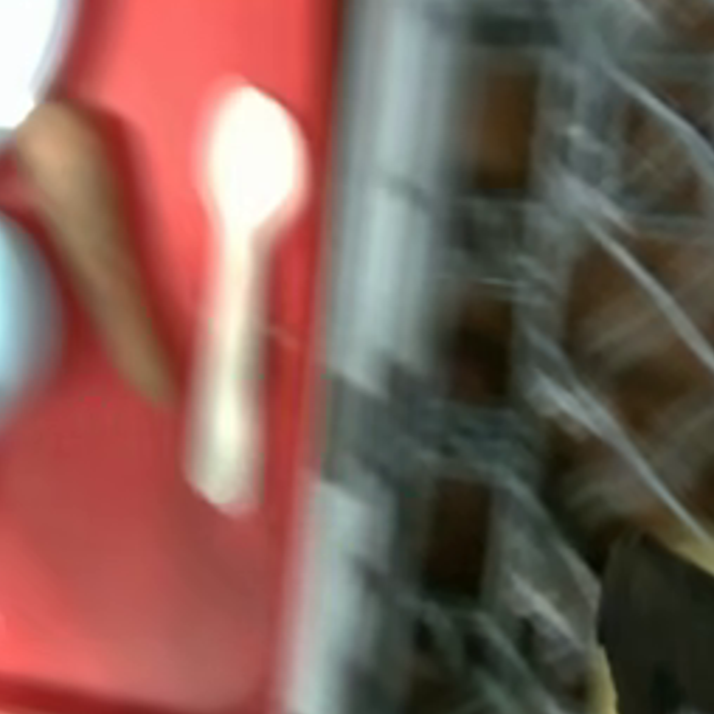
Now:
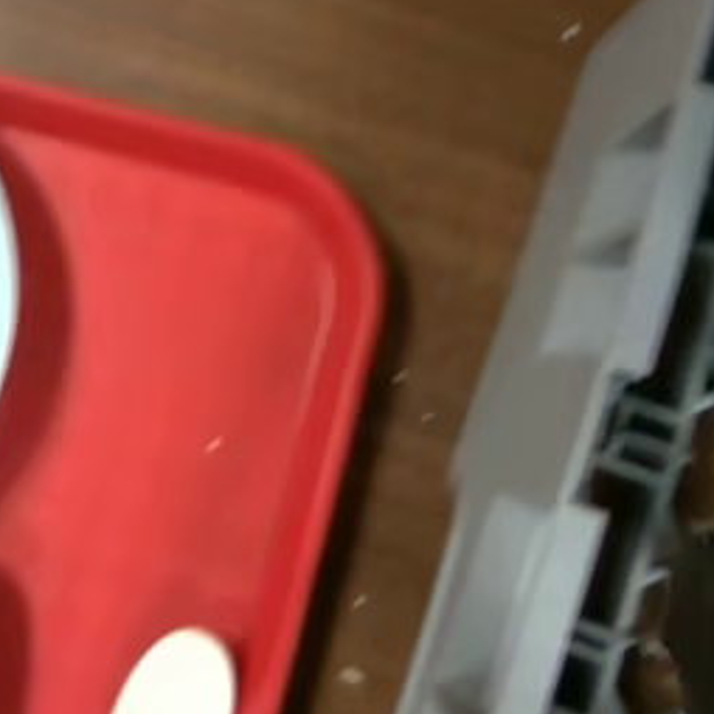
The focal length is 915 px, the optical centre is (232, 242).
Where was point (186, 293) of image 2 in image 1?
out of view
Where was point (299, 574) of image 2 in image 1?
[311, 21]
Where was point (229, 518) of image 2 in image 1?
[259, 13]
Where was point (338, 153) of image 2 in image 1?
out of view
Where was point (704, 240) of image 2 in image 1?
out of view
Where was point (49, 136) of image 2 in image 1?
out of view
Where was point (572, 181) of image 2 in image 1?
out of view
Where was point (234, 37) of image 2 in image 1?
out of view
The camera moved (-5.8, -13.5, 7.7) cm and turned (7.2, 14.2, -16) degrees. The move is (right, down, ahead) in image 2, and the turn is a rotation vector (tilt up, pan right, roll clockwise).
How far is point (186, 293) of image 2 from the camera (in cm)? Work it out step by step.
Match in image 1: out of view, so can't triangulate
Estimated depth ≈ 29.4 cm
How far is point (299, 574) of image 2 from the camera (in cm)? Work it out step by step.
Match in image 1: (311, 21)
Lens distortion: small
Without the rotation = (311, 21) rotated by (-7.2, -14.2, 16) degrees = (127, 137)
Disparity in y = 137 - 574 = -437 px
Pixels from centre = 137 - 242 = -105 px
Depth = (focal length * move down - pixels from centre * move ahead) / disparity = (915 * (-13.5) - (-105) * 7.7) / (-437) = (-12352.5 - (-808.5)) / (-437) = -11544 / (-437) = 26.4 cm
